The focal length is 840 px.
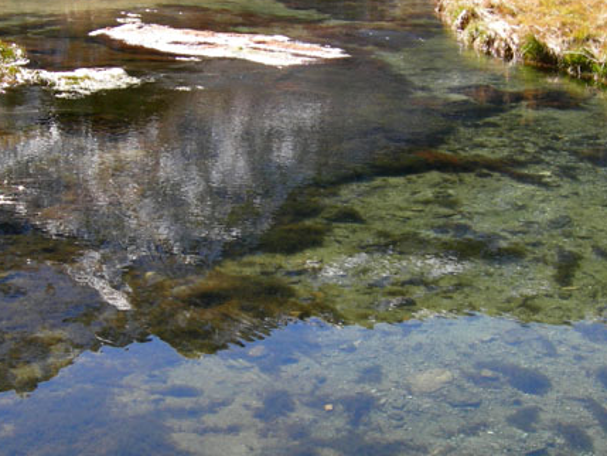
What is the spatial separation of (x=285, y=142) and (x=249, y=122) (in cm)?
151

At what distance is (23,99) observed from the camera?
18.7 metres

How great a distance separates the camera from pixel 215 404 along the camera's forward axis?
773cm

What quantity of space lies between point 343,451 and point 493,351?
242cm

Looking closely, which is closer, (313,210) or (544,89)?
(313,210)

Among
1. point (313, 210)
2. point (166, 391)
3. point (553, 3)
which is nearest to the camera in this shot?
point (166, 391)

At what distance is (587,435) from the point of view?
739 centimetres

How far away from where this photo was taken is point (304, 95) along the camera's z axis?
748 inches

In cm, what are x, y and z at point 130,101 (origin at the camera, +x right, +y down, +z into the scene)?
(-389, -286, 1861)

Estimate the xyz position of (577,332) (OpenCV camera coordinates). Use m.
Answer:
(2.95, 1.12, 9.23)

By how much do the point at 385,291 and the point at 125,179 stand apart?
560 centimetres

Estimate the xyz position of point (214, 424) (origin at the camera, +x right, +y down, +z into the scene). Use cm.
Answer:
(-79, 174, 741)

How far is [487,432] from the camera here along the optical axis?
289 inches

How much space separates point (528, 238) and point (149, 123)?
8.45 meters

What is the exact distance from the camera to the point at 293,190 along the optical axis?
43.8ft

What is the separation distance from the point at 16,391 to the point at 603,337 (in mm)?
6060

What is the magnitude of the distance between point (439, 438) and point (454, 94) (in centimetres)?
1334

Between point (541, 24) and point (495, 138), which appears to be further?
point (541, 24)

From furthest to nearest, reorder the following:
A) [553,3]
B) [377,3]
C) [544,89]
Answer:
[377,3] → [553,3] → [544,89]

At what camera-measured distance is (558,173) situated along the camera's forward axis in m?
14.2

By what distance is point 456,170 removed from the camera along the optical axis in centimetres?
1435

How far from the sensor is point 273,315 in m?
9.48

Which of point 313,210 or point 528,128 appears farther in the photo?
point 528,128
